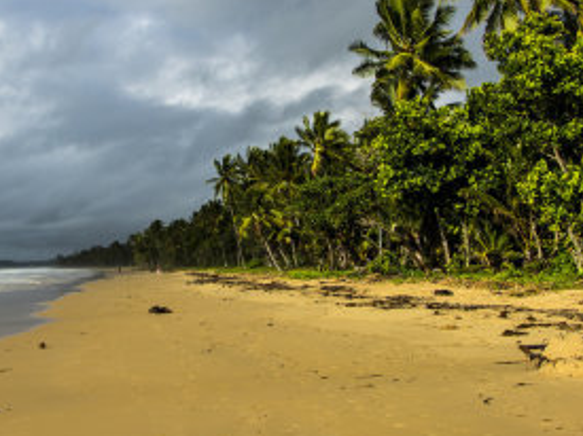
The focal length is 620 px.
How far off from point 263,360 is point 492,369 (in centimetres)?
331

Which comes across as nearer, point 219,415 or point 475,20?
point 219,415

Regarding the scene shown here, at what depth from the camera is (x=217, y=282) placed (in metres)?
47.9

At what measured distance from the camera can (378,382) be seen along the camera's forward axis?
7.66 meters

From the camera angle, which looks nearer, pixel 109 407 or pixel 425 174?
pixel 109 407

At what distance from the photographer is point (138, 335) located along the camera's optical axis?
1390cm

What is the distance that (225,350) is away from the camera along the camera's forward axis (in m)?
10.9

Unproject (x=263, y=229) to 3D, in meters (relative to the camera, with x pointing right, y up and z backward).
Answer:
(-3.15, -1.25, -67.97)

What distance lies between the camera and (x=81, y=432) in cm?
589

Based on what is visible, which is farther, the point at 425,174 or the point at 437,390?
the point at 425,174

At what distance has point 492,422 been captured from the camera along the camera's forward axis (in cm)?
566

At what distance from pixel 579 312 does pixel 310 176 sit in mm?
40361

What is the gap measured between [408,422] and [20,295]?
3485 cm

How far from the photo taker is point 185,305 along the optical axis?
23200 mm

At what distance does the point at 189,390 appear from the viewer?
24.9ft

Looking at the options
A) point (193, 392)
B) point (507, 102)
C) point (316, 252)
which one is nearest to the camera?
point (193, 392)

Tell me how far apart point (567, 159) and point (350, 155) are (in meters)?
25.1

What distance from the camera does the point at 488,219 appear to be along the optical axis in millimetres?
29810

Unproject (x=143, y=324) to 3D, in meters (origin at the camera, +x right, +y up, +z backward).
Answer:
(-3.95, -2.83, -16.29)

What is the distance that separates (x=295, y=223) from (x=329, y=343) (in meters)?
44.3

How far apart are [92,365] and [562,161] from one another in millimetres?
16614

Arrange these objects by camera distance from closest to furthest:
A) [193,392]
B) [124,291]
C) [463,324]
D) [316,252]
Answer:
[193,392] → [463,324] → [124,291] → [316,252]

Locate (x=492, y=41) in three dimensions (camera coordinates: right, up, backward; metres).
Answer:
(7.21, 6.40, -22.79)
